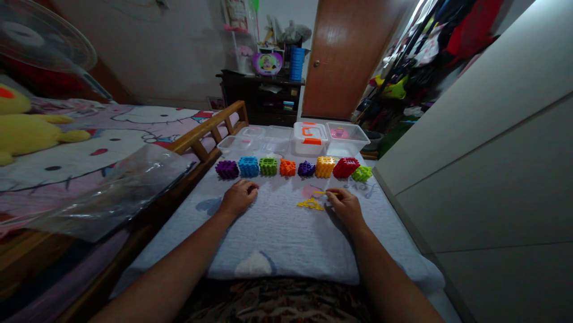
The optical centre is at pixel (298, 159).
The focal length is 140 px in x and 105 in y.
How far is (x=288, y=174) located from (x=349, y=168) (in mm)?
206

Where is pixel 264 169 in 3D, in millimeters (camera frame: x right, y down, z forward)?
(-113, 46, 466)

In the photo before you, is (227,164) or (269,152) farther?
(269,152)

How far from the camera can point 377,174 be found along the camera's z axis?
4.114 ft

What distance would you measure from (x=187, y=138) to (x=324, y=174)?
52.8 centimetres

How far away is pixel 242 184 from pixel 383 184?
1.155 meters

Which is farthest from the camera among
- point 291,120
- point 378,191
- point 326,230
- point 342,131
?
point 291,120

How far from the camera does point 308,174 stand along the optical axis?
503 millimetres

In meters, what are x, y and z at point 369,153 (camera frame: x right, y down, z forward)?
(0.731, -0.084, 1.425)

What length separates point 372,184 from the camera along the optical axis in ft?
1.637

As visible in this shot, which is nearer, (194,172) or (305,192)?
(305,192)

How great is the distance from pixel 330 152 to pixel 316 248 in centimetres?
44.7

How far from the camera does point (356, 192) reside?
1.524 ft

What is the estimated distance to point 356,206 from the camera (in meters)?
0.329

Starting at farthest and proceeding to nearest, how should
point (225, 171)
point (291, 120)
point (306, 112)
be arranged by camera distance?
point (306, 112) → point (291, 120) → point (225, 171)

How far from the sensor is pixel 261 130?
0.624m

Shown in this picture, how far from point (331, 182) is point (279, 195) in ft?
0.620

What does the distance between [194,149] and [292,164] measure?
406 mm

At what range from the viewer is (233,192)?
13.89 inches

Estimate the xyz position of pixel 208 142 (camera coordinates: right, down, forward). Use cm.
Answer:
(-43.3, -11.1, 66.9)

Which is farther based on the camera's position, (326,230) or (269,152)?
(269,152)

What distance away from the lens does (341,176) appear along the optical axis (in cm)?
50.0

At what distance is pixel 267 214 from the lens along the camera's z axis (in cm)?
37.0
